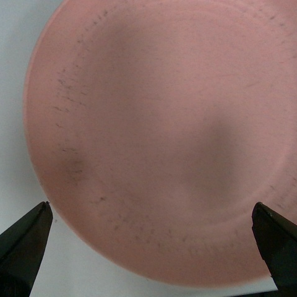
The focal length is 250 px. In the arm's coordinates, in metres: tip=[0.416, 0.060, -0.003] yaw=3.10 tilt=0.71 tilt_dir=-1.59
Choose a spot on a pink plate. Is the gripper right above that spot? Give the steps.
Pink plate: at (174, 124)
Where the gripper would land: (137, 202)
Error right in the image ~ 0.026 m
Error up in the image ~ 0.054 m
Image right, in the arm's axes = (cos(yaw), sin(yaw)) = (cos(3.10), sin(3.10)) = (-0.999, 0.042)
Image up, in the arm's axes = (-sin(yaw), cos(yaw)) = (-0.042, -0.999)
Move = error right * image right + error up * image up = 0.026 * (-0.999, 0.042) + 0.054 * (-0.042, -0.999) = (-0.028, -0.053) m
New position = tip + move = (0.416, 0.060) + (-0.028, -0.053) = (0.388, 0.007) m
Distance to move = sqrt((-0.028)**2 + (-0.053)**2) = 0.060 m
Lined up (within 0.02 m)? 0.060 >= 0.02, so no
